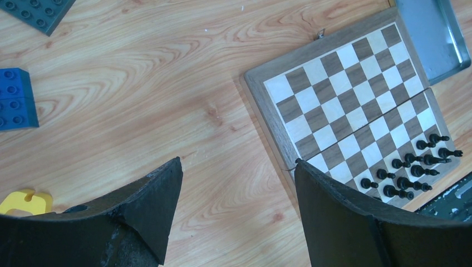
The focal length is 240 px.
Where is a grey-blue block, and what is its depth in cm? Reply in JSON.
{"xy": [42, 13], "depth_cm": 27.0}
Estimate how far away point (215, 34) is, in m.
0.330
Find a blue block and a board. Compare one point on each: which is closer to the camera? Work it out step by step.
Blue block: at (15, 82), depth ~ 25.3 cm
Board: at (344, 103), depth ~ 35.0 cm
Compare the depths: 25.3 < 35.0
Closer to the camera: blue block
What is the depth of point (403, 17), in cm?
41.3
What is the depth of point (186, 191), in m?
0.314
